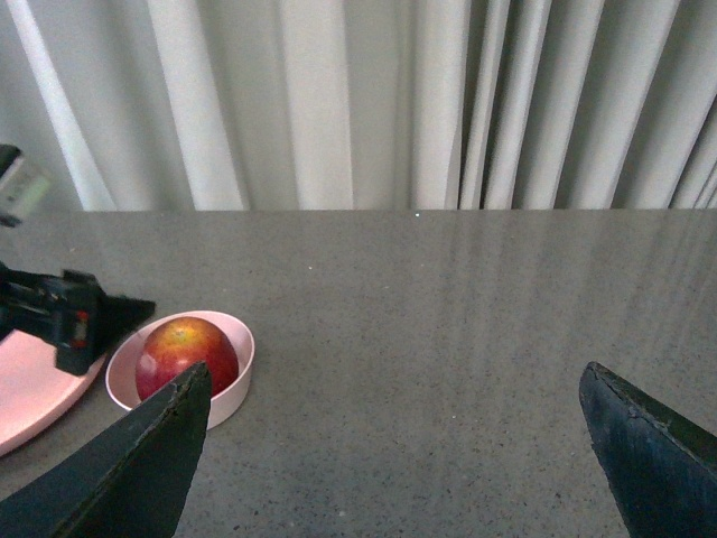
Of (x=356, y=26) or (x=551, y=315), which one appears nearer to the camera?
(x=551, y=315)

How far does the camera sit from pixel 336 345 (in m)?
0.458

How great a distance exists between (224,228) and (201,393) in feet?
2.061

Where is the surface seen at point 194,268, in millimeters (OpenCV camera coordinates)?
(-218, -8, 589)

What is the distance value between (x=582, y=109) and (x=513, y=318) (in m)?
0.351

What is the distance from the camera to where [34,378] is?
0.416 meters

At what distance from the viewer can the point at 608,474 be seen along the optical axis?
0.298 ft

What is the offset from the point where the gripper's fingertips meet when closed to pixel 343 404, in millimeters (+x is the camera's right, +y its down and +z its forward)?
(-22, 92, 294)

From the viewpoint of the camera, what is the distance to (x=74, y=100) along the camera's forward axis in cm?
63.1

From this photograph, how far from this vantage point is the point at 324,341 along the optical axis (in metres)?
0.465

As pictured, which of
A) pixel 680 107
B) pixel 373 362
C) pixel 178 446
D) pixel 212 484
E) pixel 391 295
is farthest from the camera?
pixel 680 107

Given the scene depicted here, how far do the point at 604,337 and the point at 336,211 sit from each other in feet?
1.438

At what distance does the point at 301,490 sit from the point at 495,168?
21.07 inches

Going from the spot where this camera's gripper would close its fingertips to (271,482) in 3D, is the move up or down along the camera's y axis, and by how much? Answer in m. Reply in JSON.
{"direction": "down", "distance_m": 0.133}

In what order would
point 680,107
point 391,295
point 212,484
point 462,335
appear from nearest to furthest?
point 212,484, point 462,335, point 391,295, point 680,107

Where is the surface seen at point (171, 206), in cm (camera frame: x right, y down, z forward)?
(-32.5, -11.8, 77.3)

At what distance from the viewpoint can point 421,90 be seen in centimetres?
61.9

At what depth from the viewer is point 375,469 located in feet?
1.118

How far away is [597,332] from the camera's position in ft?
1.553

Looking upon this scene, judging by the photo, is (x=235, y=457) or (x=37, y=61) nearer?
(x=235, y=457)

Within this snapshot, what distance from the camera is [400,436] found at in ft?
1.201

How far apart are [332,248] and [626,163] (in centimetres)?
47.4

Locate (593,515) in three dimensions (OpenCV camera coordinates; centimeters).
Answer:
(16.4, 16.8, 30.9)

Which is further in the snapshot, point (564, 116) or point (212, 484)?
point (564, 116)

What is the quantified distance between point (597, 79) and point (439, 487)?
0.577m

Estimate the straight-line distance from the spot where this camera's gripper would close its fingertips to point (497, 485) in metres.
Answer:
0.282

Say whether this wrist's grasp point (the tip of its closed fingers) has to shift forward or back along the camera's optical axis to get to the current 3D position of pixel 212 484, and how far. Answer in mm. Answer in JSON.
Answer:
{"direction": "forward", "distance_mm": 231}
